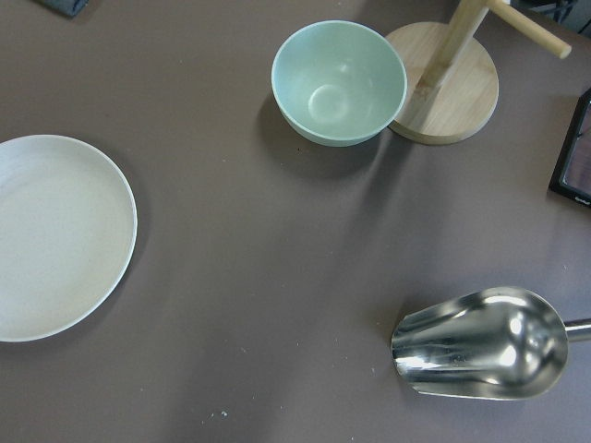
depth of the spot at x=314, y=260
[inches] The spot at x=314, y=260 sits about 16.9 inches away.
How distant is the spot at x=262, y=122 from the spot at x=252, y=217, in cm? ~10.8 centimeters
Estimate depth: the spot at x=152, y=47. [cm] 48.7 centimeters.
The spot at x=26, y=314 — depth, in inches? Around 15.9 inches.
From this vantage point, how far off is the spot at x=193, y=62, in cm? It's roughly 48.3 centimeters from the lens.
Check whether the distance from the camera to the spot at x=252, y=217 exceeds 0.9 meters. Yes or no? no
